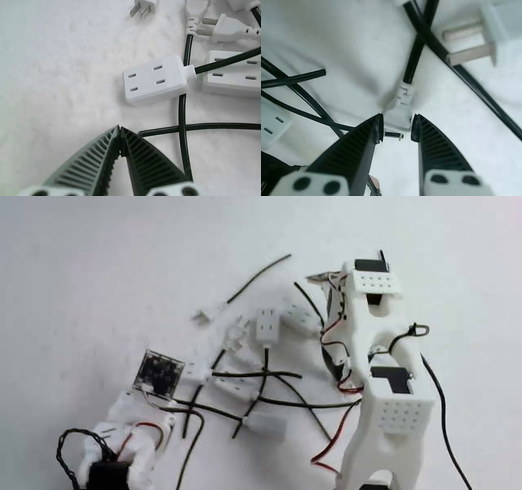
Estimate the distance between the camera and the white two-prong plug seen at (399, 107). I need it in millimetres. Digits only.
123

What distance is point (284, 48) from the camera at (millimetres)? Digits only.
117

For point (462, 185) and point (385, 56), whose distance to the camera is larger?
point (385, 56)

